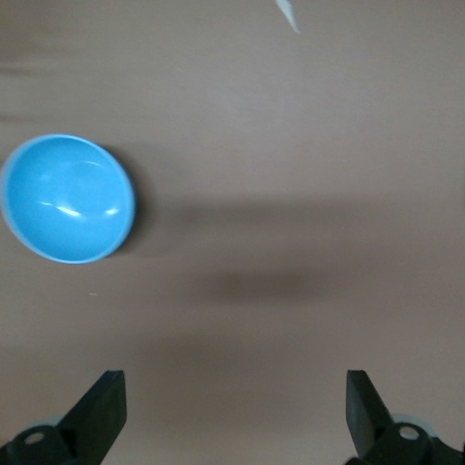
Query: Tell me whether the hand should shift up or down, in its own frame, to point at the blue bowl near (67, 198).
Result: up
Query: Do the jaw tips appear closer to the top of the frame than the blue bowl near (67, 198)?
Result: no
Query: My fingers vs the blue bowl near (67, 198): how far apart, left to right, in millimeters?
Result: 209 mm to the left
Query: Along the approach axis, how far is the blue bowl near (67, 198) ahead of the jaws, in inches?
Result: 10 in
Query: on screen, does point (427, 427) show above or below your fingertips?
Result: below
